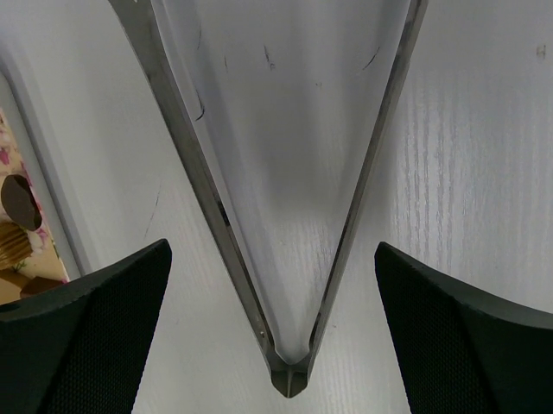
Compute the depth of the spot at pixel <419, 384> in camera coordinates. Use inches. About 4.0 in
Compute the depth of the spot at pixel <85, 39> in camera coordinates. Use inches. About 6.5 in
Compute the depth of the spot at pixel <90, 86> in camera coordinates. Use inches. About 6.8 in
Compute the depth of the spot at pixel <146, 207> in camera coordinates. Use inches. About 7.6 in
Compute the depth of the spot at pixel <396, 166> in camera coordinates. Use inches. About 6.4 in
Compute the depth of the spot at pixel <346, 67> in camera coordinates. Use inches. About 6.0 in
